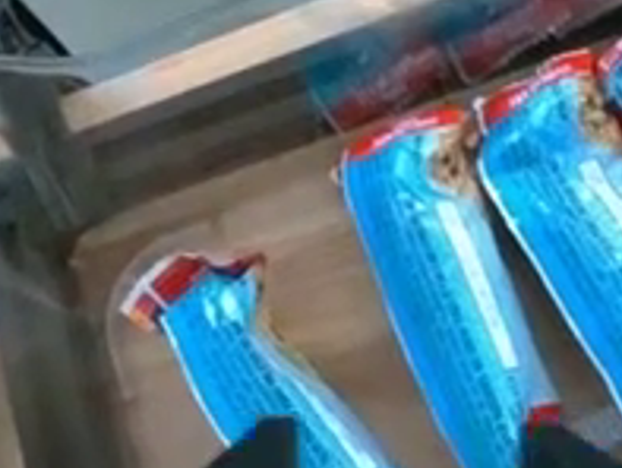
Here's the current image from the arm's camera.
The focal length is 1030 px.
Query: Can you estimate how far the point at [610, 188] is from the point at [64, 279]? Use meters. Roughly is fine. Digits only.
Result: 0.15
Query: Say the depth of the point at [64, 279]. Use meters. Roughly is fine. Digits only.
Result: 0.29
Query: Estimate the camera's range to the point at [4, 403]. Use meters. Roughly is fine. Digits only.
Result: 0.28
